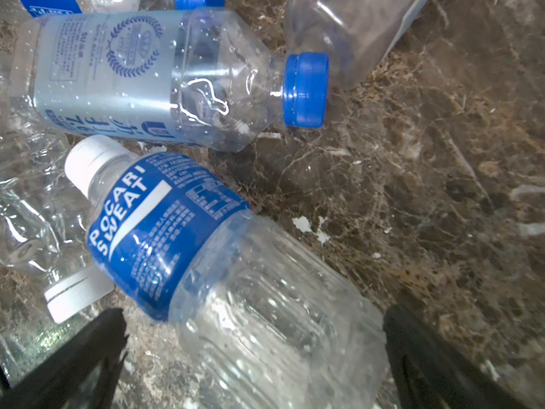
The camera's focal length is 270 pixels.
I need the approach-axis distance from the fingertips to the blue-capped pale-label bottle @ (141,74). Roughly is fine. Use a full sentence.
The blue-capped pale-label bottle @ (141,74) lies ahead of the gripper tips, along the gripper axis, by 0.06 meters.
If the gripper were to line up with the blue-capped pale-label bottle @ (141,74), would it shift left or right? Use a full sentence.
Compared with the jaws, the blue-capped pale-label bottle @ (141,74) is off to the left.
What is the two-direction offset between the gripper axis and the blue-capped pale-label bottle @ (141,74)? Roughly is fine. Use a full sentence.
To center the blue-capped pale-label bottle @ (141,74) on the tool axis, the gripper moves 0.05 meters to the left and 0.07 meters up.
